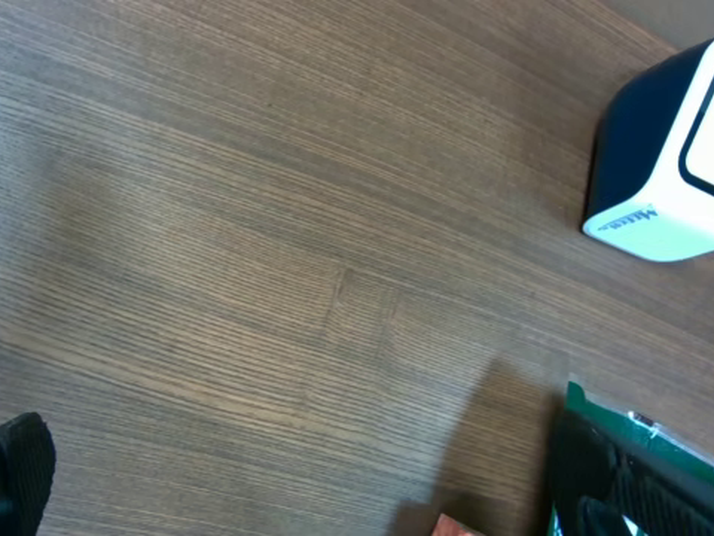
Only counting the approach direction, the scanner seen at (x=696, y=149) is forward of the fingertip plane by 8.5in.
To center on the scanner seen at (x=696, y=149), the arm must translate right.
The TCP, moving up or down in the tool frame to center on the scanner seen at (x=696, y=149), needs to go 0.4in up.
